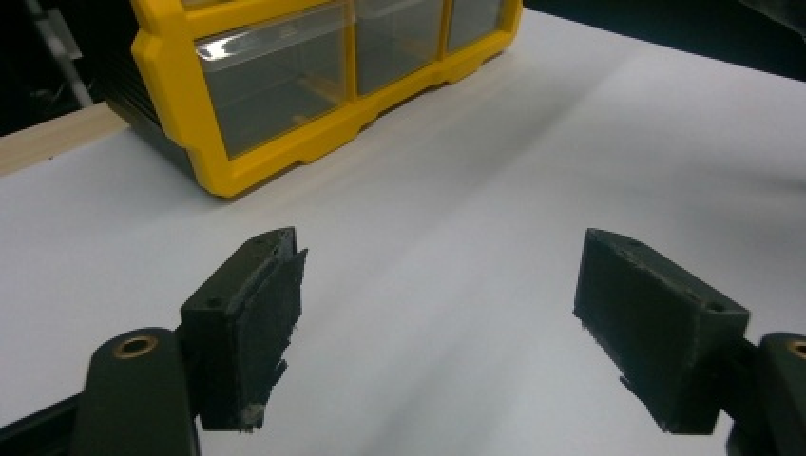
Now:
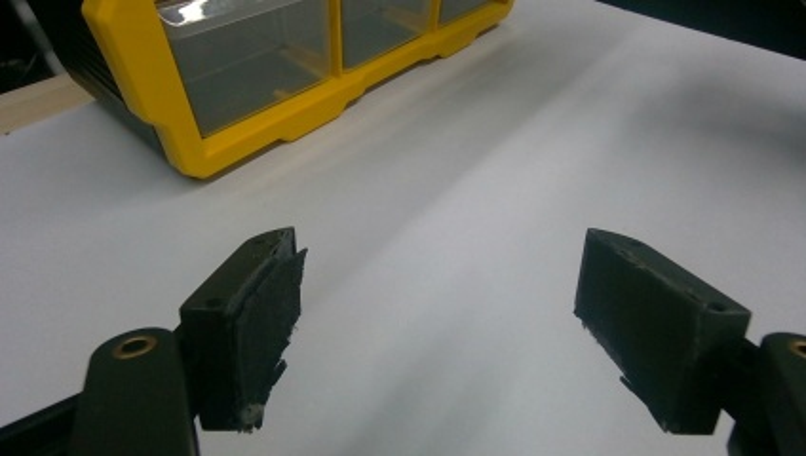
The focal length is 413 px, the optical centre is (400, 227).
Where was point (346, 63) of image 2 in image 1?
[361, 90]
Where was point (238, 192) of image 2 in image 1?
[260, 210]
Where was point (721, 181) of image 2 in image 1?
[720, 197]
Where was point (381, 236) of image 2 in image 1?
[393, 250]
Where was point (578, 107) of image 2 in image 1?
[581, 128]
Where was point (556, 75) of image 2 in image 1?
[559, 98]
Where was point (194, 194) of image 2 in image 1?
[220, 212]
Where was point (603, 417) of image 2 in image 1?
[605, 419]
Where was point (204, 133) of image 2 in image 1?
[230, 156]
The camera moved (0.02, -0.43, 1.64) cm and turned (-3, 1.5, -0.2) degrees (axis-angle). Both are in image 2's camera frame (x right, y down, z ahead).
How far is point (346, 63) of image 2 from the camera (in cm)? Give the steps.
Same point in image 1: (361, 90)
Lens distortion: small
Without the rotation = (361, 90) rotated by (3, -1.5, 0.2) degrees = (350, 65)
Parallax in x = 350 - 346 = 4 px, too small to triangulate
Estimated depth: about 31.7 cm
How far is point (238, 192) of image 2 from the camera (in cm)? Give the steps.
Same point in image 1: (260, 210)
Lens distortion: small
Without the rotation = (260, 210) rotated by (3, -1.5, 0.2) degrees = (247, 187)
Parallax in x = 247 - 238 = 9 px, too small to triangulate
Estimated depth: about 26.2 cm
